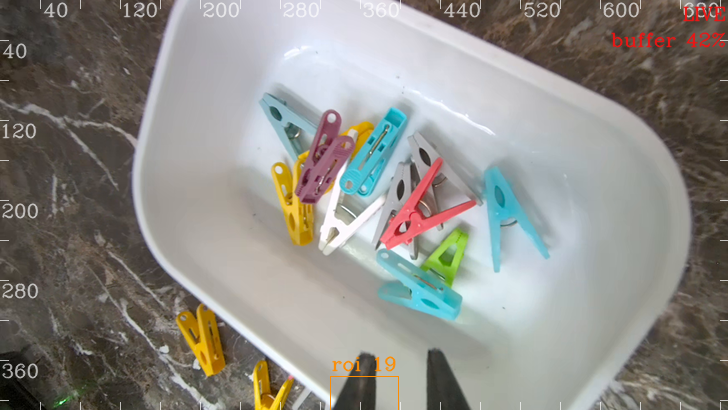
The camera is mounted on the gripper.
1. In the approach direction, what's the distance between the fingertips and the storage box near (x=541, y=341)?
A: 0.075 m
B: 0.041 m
B
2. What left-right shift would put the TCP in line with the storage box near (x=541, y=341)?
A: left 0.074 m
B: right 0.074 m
B
